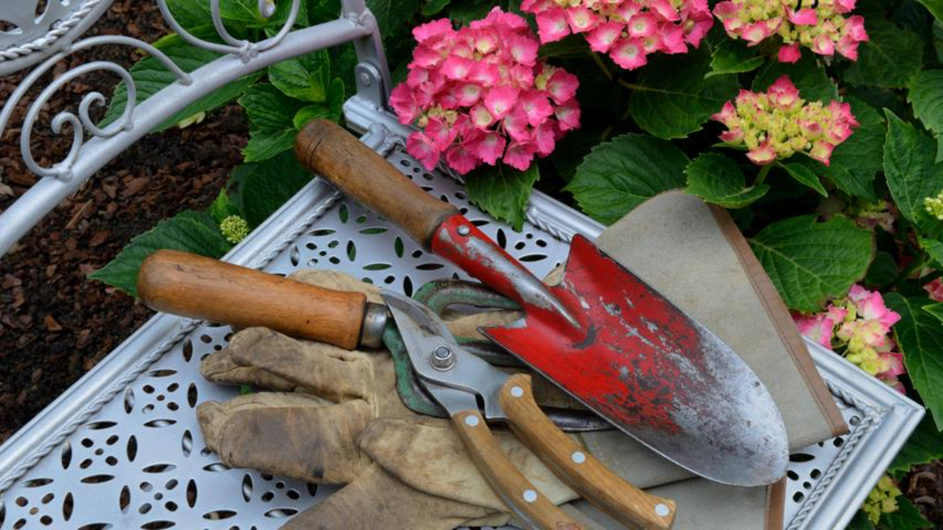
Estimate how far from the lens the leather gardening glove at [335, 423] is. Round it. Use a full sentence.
The z-distance from the camera to the leather gardening glove at [335, 423] is 77 cm.
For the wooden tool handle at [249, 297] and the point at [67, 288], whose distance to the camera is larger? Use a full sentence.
Checking the wooden tool handle at [249, 297] against the point at [67, 288], the farther from the camera turns out to be the point at [67, 288].
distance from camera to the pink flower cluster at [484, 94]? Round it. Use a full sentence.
The pink flower cluster at [484, 94] is at a depth of 88 cm.
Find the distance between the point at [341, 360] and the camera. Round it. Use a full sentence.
The distance from the camera to the point at [341, 360] comes out to 80 cm.
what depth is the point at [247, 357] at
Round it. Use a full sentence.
Looking through the camera, the point at [247, 357] is about 77 cm away.
